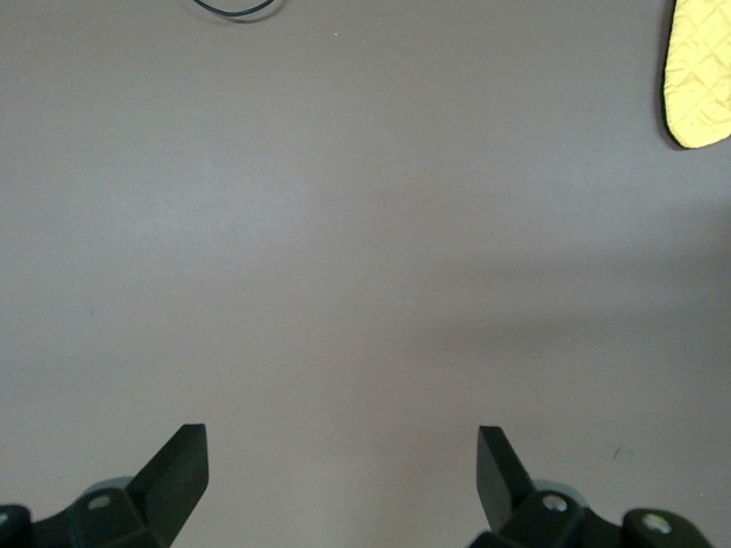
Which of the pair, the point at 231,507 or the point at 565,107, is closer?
the point at 565,107

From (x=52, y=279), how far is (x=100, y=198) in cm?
12.9

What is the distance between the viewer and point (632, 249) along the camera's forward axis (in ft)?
1.99

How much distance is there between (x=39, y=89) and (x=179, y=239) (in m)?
0.26

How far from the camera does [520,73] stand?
0.59m

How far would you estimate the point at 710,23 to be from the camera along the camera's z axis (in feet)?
1.85

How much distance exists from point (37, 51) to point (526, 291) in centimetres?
70.3

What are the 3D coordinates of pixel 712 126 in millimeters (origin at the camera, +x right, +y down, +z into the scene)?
(446, -190, 581)

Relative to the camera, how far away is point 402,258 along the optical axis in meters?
0.61

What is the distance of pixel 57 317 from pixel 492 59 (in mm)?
668

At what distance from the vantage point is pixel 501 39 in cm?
58.4

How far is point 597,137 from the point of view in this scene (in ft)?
1.95

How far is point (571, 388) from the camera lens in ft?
2.05

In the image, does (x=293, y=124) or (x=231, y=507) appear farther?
(x=231, y=507)

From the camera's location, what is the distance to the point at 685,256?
608mm

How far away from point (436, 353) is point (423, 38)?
410mm

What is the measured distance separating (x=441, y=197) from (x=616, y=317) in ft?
0.95

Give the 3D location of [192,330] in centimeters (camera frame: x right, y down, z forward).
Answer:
(-23.3, 7.7, 61.9)

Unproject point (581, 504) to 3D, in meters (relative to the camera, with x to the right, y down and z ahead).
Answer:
(0.050, 0.054, 0.104)

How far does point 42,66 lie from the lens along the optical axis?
0.59m
